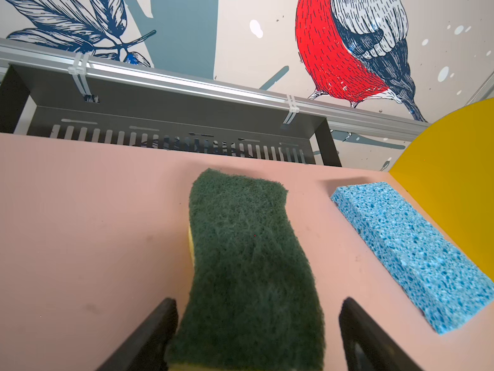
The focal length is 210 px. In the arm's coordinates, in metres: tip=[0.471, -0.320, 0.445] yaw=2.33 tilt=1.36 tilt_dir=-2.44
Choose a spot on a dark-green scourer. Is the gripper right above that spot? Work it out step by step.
Dark-green scourer: at (251, 263)
Where the gripper would land: (255, 308)
Offset right in the image ~ -0.002 m
Offset up in the image ~ 0.020 m
Image right, in the arm's axes = (cos(yaw), sin(yaw)) = (cos(2.33), sin(2.33)) = (-0.688, 0.725)
Image up, in the arm's axes = (-sin(yaw), cos(yaw)) = (-0.725, -0.688)
Move = offset right * image right + offset up * image up = -0.002 * (-0.688, 0.725) + 0.020 * (-0.725, -0.688) = (-0.013, -0.015) m
New position = tip + move = (0.471, -0.320) + (-0.013, -0.015) = (0.458, -0.335) m
Length of the move = sqrt((-0.013)**2 + (-0.015)**2) = 0.01985 m
Lined up (within 0.02 m)? 0.01985 < 0.02, so yes
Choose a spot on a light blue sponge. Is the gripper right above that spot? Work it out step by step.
Light blue sponge: at (415, 250)
Where the gripper would land: (255, 308)
Offset right in the image ~ 0.134 m
Offset up in the image ~ 0.057 m
Image right, in the arm's axes = (cos(yaw), sin(yaw)) = (cos(2.33), sin(2.33)) = (-0.688, 0.725)
Image up, in the arm's axes = (-sin(yaw), cos(yaw)) = (-0.725, -0.688)
Move = offset right * image right + offset up * image up = 0.134 * (-0.688, 0.725) + 0.057 * (-0.725, -0.688) = (-0.134, 0.058) m
New position = tip + move = (0.471, -0.320) + (-0.134, 0.058) = (0.337, -0.262) m
Length of the move = sqrt((-0.134)**2 + 0.058**2) = 0.146 m
Lined up (within 0.02 m)? 0.146 >= 0.02, so no
